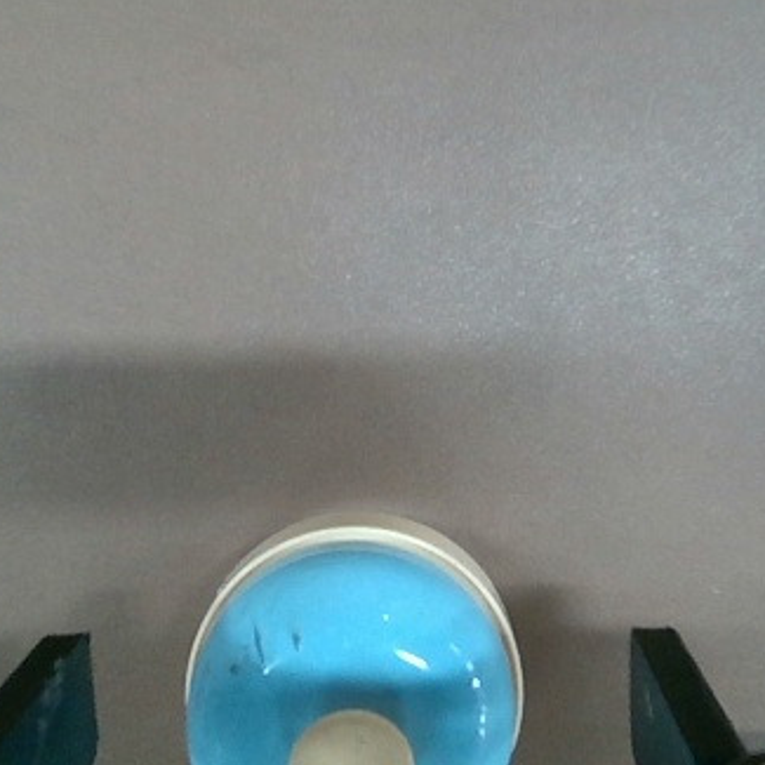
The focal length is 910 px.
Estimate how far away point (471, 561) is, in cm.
18.1
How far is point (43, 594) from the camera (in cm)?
18.3
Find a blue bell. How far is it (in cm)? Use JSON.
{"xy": [351, 740], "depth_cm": 14.3}
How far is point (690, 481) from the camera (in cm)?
18.2
